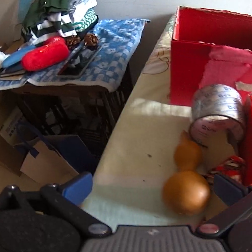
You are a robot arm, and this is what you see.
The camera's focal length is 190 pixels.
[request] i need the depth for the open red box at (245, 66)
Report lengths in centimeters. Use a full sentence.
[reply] The estimated depth of the open red box at (245, 66) from the camera is 22.6 cm.
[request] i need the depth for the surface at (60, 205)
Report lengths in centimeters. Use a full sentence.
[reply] The estimated depth of the surface at (60, 205) from the camera is 7.8 cm.
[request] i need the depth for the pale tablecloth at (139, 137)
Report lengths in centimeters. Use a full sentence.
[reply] The estimated depth of the pale tablecloth at (139, 137) from the camera is 30.6 cm.
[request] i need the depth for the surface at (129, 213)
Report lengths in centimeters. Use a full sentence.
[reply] The estimated depth of the surface at (129, 213) from the camera is 23.1 cm.
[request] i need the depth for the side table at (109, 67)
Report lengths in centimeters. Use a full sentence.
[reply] The estimated depth of the side table at (109, 67) from the camera is 47.8 cm.
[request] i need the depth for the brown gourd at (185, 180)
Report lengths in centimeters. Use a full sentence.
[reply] The estimated depth of the brown gourd at (185, 180) from the camera is 19.1 cm.
